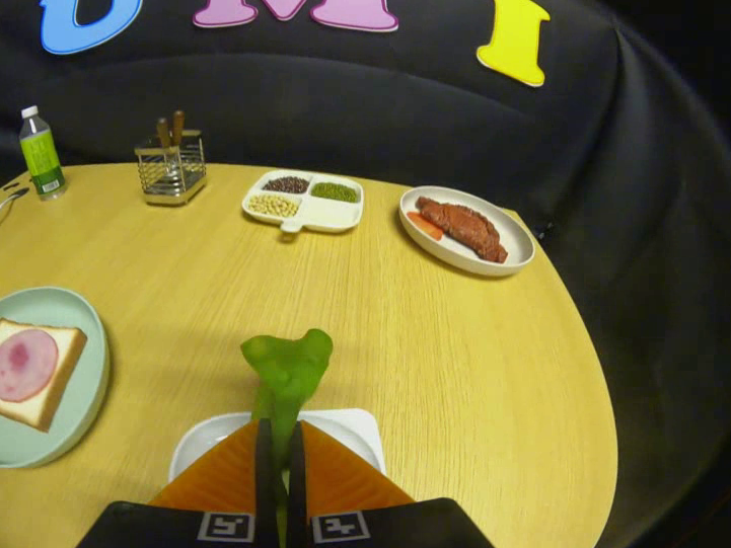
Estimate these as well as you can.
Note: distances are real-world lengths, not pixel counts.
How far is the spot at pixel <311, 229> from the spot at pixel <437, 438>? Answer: 306 mm
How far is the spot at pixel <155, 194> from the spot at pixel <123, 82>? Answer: 355 mm
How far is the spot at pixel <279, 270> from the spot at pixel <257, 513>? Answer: 287 mm
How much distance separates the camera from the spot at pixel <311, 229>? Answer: 409 mm
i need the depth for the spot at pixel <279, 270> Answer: 332 mm
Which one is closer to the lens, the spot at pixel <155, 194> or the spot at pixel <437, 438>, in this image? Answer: The spot at pixel <437, 438>
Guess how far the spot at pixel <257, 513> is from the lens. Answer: 64 mm
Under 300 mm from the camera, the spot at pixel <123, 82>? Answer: No
